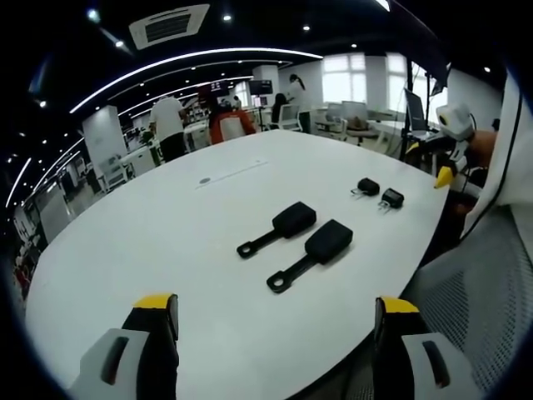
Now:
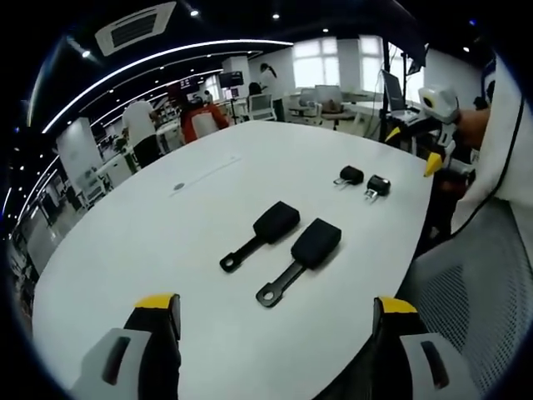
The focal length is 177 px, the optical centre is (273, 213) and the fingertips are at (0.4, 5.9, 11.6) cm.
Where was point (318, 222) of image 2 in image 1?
[332, 223]
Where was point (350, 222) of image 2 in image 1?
[362, 228]
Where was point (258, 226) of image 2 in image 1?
[277, 221]
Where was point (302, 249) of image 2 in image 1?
[315, 245]
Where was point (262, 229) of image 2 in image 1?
[280, 224]
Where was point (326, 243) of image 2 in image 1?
[337, 241]
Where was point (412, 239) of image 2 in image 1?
[420, 248]
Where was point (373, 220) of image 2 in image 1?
[384, 229]
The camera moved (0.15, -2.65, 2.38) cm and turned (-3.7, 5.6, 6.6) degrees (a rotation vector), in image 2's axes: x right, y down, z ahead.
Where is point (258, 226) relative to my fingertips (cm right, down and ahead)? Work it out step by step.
Same point in image 1: (277, 221)
Lens distortion: small
Without the rotation = (277, 221) rotated by (3.7, -5.6, -6.6) degrees = (260, 210)
Disparity in y = 210 - 226 = -16 px
Pixels from centre = 210 - 213 = -3 px
Depth = (focal length * move down - pixels from centre * move ahead) / disparity = (177 * (-2.65) - (-3) * 2.38) / (-16) = (-469.05 - (-7.14)) / (-16) = -461.91 / (-16) = 28.9 cm
Right of the camera = (x - centre x) * depth / focal length = (258 - 273) * 28.9 / 177 = -2.4 cm
Down from the camera = (y - centre y) * depth / focal length = (226 - 213) * 28.9 / 177 = 2.1 cm
Offset = (right, down, depth) - fingertips = (-2.4, 2.1, 28.9) - (0.4, 5.9, 11.6) = (-2.8, -3.8, 17.3) cm
Between the fingers? no
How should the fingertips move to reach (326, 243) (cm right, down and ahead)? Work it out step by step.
Same point in image 1: (337, 241)
Lens distortion: small
Without the rotation = (337, 241) rotated by (3.7, -5.6, -6.6) degrees = (320, 222)
Disparity in y = 222 - 243 = -21 px
Pixels from centre = 222 - 213 = 9 px
Depth = (focal length * move down - pixels from centre * move ahead) / disparity = (177 * (-2.65) - 9 * 2.38) / (-21) = (-469.05 - 21.42) / (-21) = -490.47 / (-21) = 23.4 cm
Right of the camera: about 7.2 cm
Down from the camera: about 4.1 cm
Offset = (right, down, depth) - fingertips = (7.2, 4.1, 23.4) - (0.4, 5.9, 11.6) = (6.8, -1.8, 11.8) cm
Between the fingers? no
